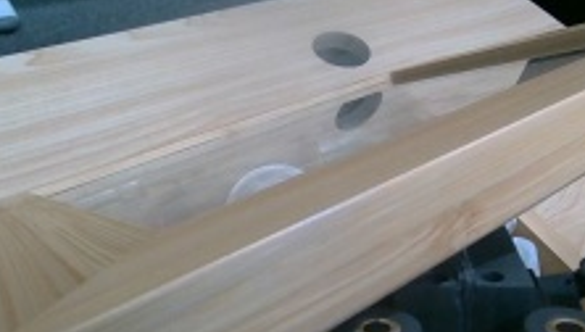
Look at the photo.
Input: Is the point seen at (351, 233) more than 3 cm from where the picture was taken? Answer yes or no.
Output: yes
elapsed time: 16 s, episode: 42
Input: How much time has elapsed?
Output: 16 seconds.
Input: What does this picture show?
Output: It shows a close, slightly blurry view of light wooden boards around a recess, with a round hole in one board and dark mechanical parts at the lower right.
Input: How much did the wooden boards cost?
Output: I can't tell their price from the photo.
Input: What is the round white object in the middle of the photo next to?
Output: It is next to a long wooden board, which partly hides it.
